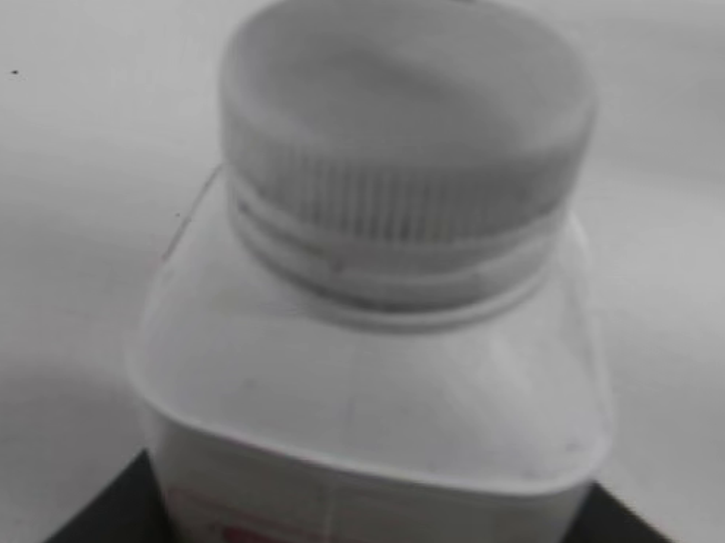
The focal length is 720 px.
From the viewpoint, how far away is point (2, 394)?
16.9 cm

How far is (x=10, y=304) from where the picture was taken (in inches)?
7.36

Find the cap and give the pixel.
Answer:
(408, 113)

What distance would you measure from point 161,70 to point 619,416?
0.651ft

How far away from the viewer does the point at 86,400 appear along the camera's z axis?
171mm

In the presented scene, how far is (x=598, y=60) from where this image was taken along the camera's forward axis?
1.040 feet

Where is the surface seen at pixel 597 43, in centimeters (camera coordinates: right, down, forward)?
(10.5, -10.3, 32.8)

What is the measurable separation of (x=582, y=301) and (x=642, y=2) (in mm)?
221

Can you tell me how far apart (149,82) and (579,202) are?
16.0 centimetres

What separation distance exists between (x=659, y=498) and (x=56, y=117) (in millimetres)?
214

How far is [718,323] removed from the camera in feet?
0.711

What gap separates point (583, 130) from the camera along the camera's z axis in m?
0.263

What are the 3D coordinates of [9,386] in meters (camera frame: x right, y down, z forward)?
(-0.085, 0.028, 0.171)

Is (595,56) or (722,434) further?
(595,56)

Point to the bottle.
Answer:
(367, 428)

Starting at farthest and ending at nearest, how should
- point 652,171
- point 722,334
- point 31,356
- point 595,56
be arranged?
1. point 595,56
2. point 652,171
3. point 722,334
4. point 31,356

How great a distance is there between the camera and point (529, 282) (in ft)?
0.704

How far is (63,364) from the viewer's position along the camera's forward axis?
6.96 inches

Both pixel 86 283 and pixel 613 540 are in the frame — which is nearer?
pixel 613 540
